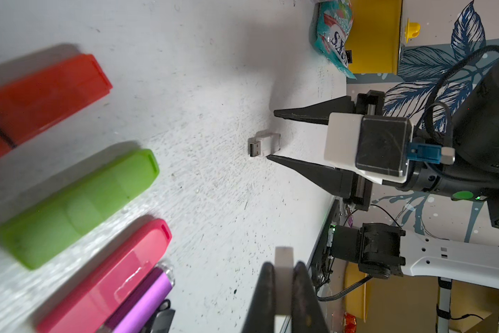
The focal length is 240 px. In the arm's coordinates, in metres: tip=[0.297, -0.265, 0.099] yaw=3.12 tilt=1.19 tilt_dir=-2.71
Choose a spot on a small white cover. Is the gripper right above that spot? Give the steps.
Small white cover: at (282, 252)
Going straight down, the gripper lands at: (153, 236)
Offset right in the image ~ 0.002 m
Offset up in the image ~ 0.006 m (measured in the arm's xy plane; from this camera angle, the point appears below the landing spot)
Image right, in the arm's axes = (cos(yaw), sin(yaw)) = (cos(3.12), sin(3.12)) = (-1.000, 0.022)
Image up, in the arm's axes = (-sin(yaw), cos(yaw)) = (-0.022, -1.000)
Move = offset right * image right + offset up * image up = 0.002 * (-1.000, 0.022) + 0.006 * (-0.022, -1.000) = (-0.002, -0.006) m
Target = tip + move = (0.297, -0.265) + (-0.002, -0.006) = (0.295, -0.271) m
Distance to move = sqrt((-0.002)**2 + (-0.006)**2) = 0.006 m
Lined up (within 0.02 m)? 0.006 < 0.02, so yes
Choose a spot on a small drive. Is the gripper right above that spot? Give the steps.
Small drive: at (264, 148)
Going straight down, the gripper lands at: (153, 236)
Offset right in the image ~ 0.130 m
Offset up in the image ~ 0.032 m
Image right, in the arm's axes = (cos(yaw), sin(yaw)) = (cos(3.12), sin(3.12)) = (-1.000, 0.022)
Image up, in the arm's axes = (-sin(yaw), cos(yaw)) = (-0.022, -1.000)
Move = offset right * image right + offset up * image up = 0.130 * (-1.000, 0.022) + 0.032 * (-0.022, -1.000) = (-0.131, -0.029) m
Target = tip + move = (0.297, -0.265) + (-0.131, -0.029) = (0.166, -0.294) m
Distance to move = sqrt((-0.131)**2 + (-0.029)**2) = 0.134 m
Lined up (within 0.02 m)? 0.134 >= 0.02, so no
